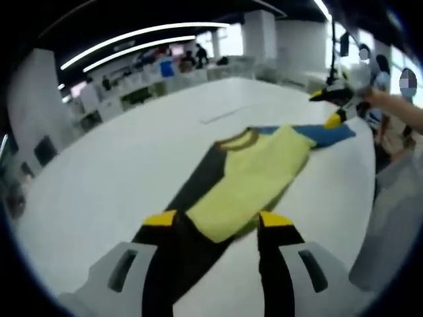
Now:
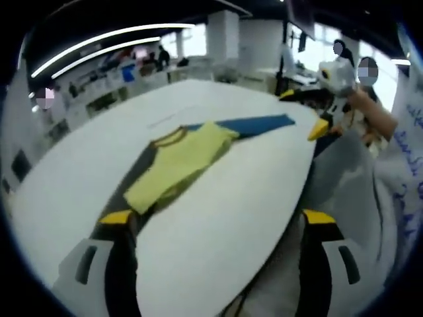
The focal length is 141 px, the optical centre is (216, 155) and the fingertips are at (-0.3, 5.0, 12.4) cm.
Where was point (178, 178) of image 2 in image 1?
[267, 195]
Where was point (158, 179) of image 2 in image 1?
[238, 192]
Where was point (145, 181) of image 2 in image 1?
[220, 194]
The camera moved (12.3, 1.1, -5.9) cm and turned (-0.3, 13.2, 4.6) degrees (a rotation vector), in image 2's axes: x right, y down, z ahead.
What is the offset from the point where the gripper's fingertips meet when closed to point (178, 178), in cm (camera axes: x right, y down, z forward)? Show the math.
Match in image 1: (267, 195)
Lens distortion: too large to triangulate
Estimated depth ≈ 29.8 cm
Right of the camera ≈ -8.3 cm
Down from the camera ≈ 5.2 cm
From the fingertips = (right, down, depth) - fingertips = (-8.3, 5.2, 29.8) - (-0.3, 5.0, 12.4) = (-8.0, 0.2, 17.4) cm
Would closing now pinch that exact spot? no
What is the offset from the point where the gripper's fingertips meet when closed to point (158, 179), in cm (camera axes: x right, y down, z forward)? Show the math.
Match in image 1: (238, 192)
Lens distortion: too large to triangulate
Estimated depth ≈ 29.9 cm
Right of the camera ≈ -13.3 cm
Down from the camera ≈ 5.5 cm
From the fingertips = (right, down, depth) - fingertips = (-13.3, 5.5, 29.9) - (-0.3, 5.0, 12.4) = (-13.0, 0.5, 17.5) cm
Would closing now pinch that exact spot? no
